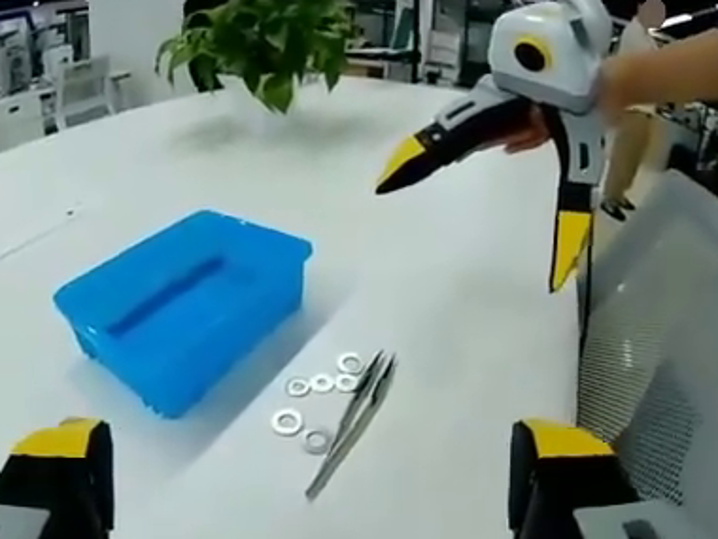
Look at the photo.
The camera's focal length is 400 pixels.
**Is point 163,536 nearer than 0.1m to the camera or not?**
no

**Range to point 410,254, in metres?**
Close to 0.406m.

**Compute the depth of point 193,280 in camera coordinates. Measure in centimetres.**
Looks like 32.9cm.

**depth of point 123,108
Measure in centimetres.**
Approximately 252.3cm.

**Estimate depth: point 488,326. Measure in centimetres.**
Close to 31.9cm.

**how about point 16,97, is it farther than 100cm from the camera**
yes

